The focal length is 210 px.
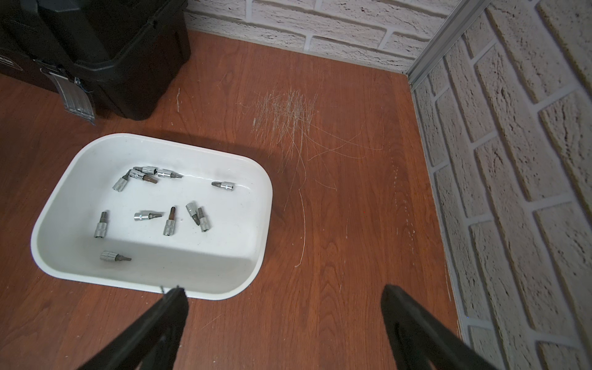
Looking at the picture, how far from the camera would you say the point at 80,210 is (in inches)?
10.40

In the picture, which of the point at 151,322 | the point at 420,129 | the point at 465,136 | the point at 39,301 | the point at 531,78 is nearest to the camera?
the point at 151,322

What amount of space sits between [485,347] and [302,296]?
0.304m

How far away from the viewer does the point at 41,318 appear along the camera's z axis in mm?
241

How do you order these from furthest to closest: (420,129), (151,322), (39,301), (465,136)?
(420,129) > (465,136) > (39,301) > (151,322)

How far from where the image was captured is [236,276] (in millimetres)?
273

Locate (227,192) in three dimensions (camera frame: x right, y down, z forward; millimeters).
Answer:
(-91, 15, 326)

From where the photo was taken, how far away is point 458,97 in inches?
16.32

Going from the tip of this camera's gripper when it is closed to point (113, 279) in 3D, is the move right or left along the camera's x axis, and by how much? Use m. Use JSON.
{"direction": "left", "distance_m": 0.178}

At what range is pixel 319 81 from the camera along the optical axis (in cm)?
45.0

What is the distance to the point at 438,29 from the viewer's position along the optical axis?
1.448 feet

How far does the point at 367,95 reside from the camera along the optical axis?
457mm

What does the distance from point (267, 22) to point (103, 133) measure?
0.383m

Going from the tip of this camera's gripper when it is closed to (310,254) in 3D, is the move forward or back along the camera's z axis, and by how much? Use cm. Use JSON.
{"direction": "forward", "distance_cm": 22.0}

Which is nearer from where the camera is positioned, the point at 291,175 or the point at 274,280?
the point at 274,280

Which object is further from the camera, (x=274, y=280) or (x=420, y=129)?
(x=420, y=129)

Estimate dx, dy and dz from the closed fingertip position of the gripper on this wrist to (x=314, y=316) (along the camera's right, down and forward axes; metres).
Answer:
(0.040, 0.124, 0.192)

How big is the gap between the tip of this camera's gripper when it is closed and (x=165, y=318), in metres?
0.049

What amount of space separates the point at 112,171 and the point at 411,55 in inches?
25.33

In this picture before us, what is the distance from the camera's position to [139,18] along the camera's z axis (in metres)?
0.274

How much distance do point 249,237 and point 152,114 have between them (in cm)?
26.1

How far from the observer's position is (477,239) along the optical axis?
350 mm

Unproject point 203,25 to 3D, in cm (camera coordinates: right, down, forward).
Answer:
(-18.8, -33.3, 47.2)

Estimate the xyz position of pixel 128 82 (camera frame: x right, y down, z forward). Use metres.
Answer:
(-0.218, -0.128, 0.287)

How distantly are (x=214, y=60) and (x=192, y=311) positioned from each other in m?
0.420

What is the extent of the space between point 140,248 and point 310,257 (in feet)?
0.779

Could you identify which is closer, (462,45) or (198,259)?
(198,259)
